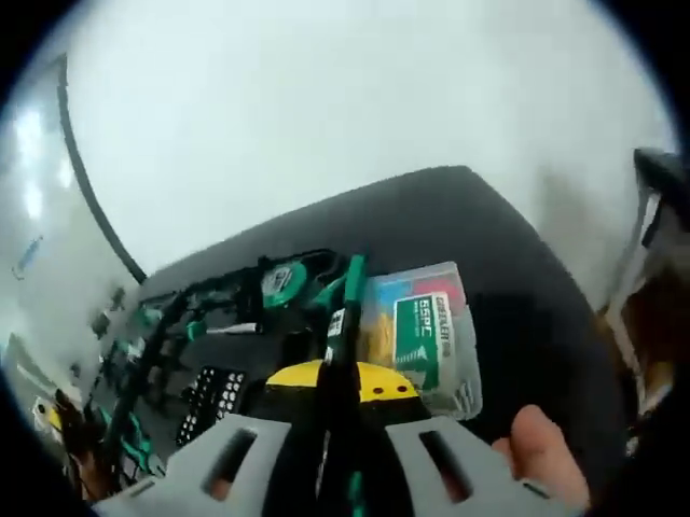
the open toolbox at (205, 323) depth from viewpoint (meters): 0.21
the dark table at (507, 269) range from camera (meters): 0.14
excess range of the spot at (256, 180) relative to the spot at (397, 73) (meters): 0.16
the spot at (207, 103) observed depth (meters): 0.33
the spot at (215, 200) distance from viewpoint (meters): 0.48
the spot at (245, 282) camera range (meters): 0.24
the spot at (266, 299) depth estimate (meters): 0.19
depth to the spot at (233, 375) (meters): 0.14
